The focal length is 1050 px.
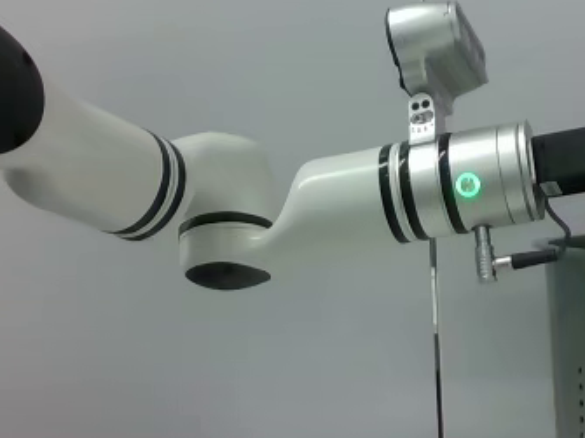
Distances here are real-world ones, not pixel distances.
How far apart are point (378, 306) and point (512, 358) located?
4.47 inches

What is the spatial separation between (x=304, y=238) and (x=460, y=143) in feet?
0.316

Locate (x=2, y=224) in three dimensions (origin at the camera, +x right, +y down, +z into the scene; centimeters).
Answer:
(-21.6, 0.4, 82.2)

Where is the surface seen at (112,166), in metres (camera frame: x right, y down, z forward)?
(-0.083, -0.024, 0.502)

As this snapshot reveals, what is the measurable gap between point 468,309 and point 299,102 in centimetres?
20.7

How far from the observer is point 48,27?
0.814 m

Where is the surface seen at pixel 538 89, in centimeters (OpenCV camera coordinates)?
(18.9, -10.0, 80.4)

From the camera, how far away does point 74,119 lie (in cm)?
47.8

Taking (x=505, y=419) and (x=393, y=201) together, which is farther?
(x=505, y=419)

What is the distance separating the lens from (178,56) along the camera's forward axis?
2.663 ft

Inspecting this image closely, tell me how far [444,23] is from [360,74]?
0.254 m

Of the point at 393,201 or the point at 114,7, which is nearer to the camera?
the point at 393,201

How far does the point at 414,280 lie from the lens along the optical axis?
2.668ft

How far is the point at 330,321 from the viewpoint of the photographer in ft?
2.685

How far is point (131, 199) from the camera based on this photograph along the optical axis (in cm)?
51.7

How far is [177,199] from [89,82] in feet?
0.998

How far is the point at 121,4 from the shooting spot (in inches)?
31.85

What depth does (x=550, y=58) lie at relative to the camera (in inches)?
31.56

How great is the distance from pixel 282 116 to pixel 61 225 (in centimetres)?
18.6

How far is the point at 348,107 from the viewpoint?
0.810 meters

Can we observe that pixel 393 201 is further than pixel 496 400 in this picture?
No
